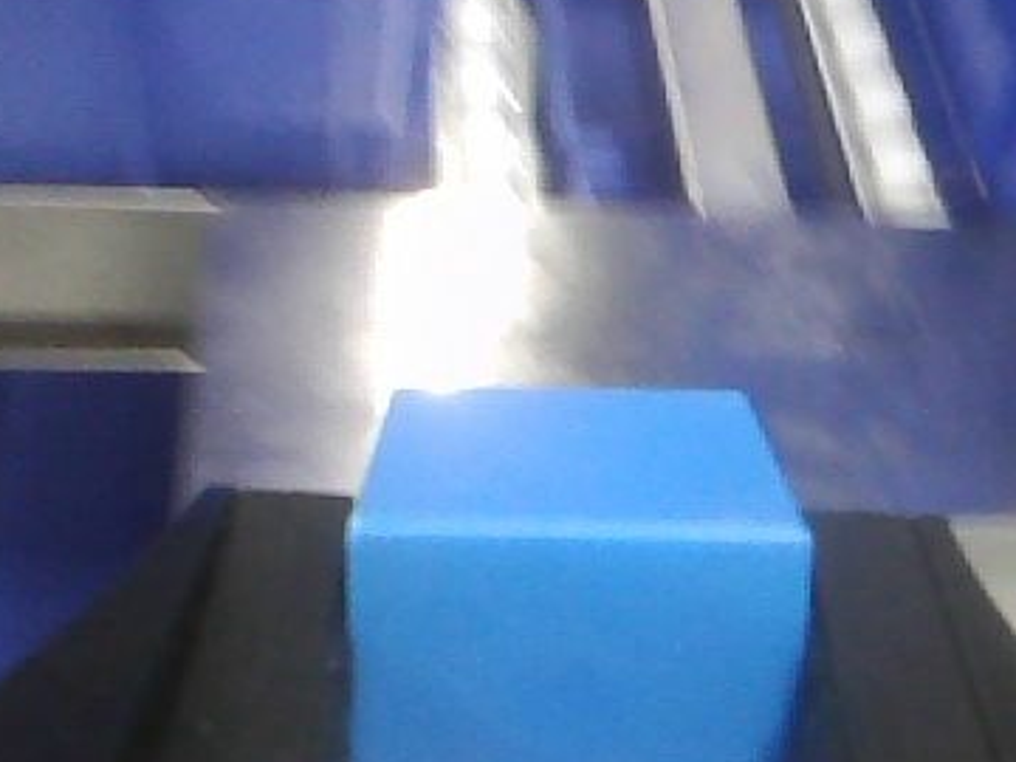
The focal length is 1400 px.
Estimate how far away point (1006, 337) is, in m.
0.45
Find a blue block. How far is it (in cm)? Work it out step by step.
Position in the image: (582, 563)
Opposite edges: (357, 661), (800, 661)
Apparent size = 800 - 357 = 443 px
Physical size ≈ 3.3 cm
Depth = focal length · physical size / apparent size = 1400 · 3.3 / 443 = 10.4 cm
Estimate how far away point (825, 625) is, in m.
0.10
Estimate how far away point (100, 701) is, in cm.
8.6
